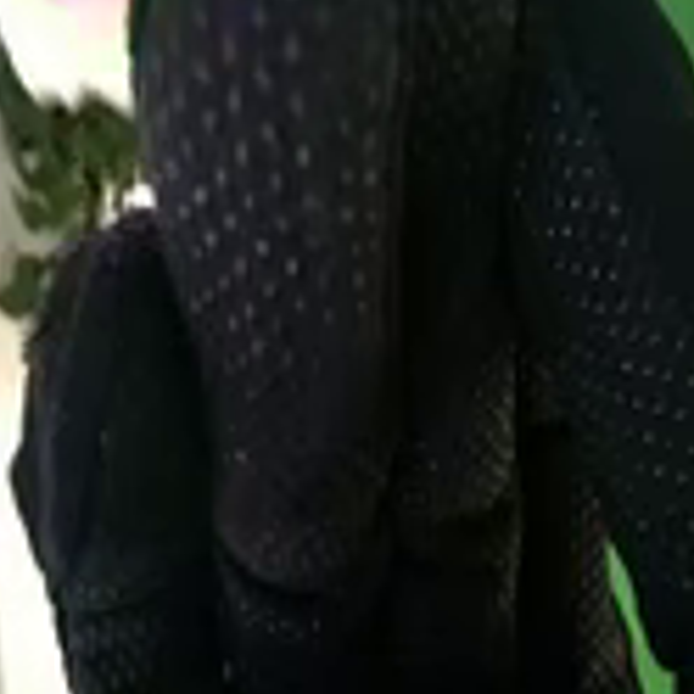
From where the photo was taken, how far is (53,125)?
286.0cm

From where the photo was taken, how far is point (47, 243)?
9.648ft

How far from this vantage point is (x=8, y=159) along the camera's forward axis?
2.903 m

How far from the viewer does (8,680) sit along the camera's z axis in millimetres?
2925
